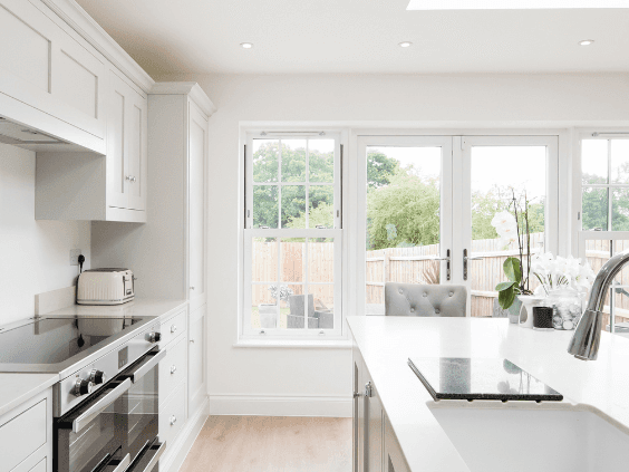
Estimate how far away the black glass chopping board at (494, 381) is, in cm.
142.3
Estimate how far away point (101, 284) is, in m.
3.111
